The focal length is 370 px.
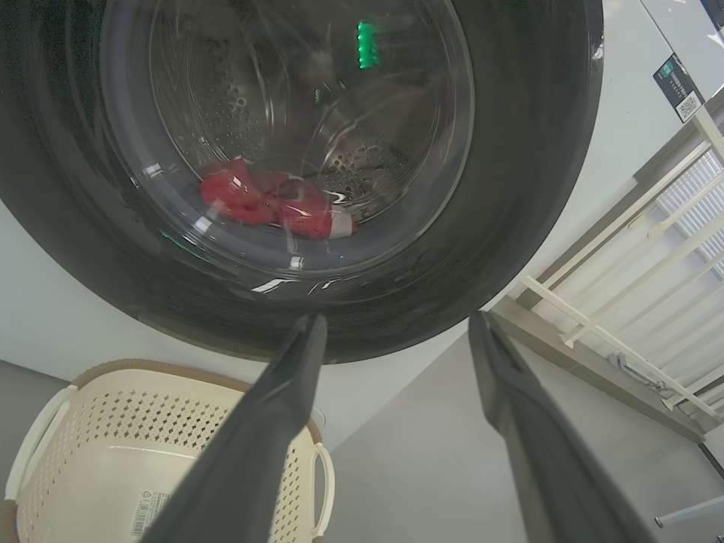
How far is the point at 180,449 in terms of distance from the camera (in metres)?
0.505

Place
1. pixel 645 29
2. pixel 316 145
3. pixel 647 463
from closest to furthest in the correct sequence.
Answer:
pixel 645 29 < pixel 316 145 < pixel 647 463

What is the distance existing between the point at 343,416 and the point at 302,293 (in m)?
0.252

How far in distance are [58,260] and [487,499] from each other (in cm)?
84.8

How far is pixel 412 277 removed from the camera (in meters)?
0.362

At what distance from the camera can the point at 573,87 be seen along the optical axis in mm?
249

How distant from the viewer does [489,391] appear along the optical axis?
8.1 cm

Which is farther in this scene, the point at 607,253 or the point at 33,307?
the point at 607,253

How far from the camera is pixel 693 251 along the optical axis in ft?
4.429

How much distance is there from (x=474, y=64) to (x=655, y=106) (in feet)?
0.630

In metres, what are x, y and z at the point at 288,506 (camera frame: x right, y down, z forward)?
(-0.088, 0.282, 0.451)

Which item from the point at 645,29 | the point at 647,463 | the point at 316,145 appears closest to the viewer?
the point at 645,29

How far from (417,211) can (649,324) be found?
5.868 ft

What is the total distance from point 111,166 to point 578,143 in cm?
38.0

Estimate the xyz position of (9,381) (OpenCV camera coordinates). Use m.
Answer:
(-0.415, 0.130, 0.452)

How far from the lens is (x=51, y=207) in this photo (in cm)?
30.7

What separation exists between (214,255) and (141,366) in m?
0.166

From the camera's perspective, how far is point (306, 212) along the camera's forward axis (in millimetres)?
427

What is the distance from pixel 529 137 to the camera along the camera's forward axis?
27.8 centimetres

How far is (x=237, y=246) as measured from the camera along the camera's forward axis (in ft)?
1.290

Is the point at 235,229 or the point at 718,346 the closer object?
the point at 235,229

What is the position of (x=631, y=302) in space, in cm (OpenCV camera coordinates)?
(118.6, 13.7, 151.4)
